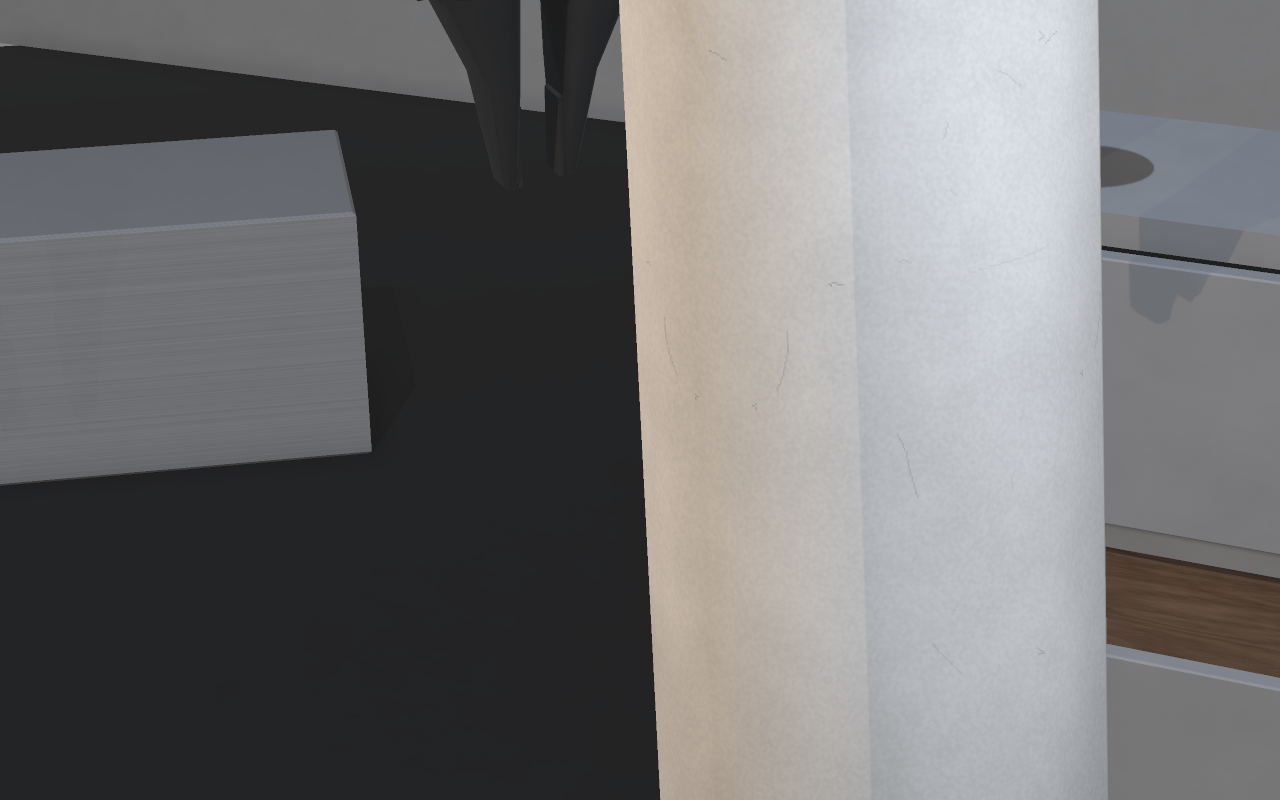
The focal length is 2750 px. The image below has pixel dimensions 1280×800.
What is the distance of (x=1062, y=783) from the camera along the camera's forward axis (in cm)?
44.0

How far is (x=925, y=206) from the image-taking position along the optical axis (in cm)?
40.9

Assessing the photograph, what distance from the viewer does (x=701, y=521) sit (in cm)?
43.4

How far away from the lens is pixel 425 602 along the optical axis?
2.824 meters

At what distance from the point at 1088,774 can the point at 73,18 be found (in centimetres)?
443.9

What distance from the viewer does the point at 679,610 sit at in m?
0.443

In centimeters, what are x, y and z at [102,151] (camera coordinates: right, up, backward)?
(-63.9, 29.6, -326.9)

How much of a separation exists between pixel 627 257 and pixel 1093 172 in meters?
3.319

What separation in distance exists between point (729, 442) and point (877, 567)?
0.030 meters

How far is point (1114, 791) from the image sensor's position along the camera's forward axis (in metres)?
1.357

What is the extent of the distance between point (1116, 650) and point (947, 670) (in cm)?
93.1

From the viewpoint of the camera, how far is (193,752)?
2557mm

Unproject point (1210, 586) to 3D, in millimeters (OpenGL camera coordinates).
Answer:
(306, -100, -1473)

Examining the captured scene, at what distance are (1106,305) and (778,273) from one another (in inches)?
38.51

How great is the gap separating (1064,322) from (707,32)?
2.82 inches

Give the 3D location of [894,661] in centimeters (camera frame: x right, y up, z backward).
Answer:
(3.9, -4.0, -42.5)

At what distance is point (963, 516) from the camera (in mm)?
420

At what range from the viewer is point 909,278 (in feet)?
1.349
